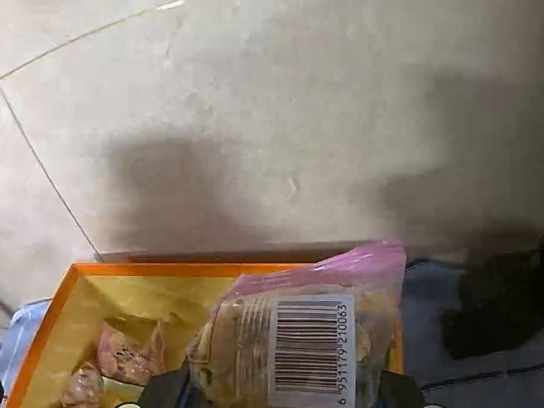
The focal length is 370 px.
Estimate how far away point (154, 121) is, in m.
0.287
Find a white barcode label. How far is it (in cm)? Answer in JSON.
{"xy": [312, 362], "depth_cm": 9.5}
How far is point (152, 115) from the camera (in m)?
0.283
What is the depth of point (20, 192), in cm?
34.0
